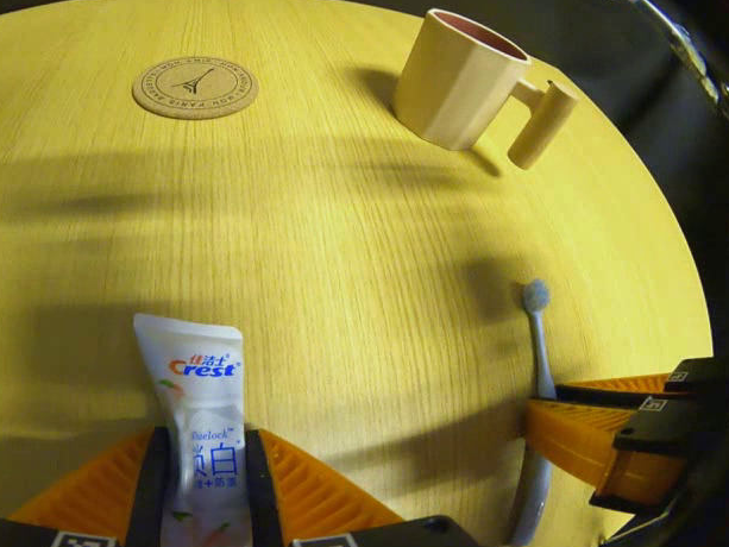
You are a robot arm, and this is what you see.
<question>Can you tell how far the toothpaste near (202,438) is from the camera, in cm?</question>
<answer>approximately 10.6 cm</answer>
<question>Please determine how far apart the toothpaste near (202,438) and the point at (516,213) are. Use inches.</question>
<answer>approximately 10.5 in</answer>
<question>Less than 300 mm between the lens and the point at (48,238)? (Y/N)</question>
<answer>Y</answer>
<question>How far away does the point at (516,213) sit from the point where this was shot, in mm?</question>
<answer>approximately 278 mm</answer>
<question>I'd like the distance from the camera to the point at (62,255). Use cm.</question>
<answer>approximately 13.6 cm</answer>
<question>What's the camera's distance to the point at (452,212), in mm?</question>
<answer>approximately 247 mm</answer>
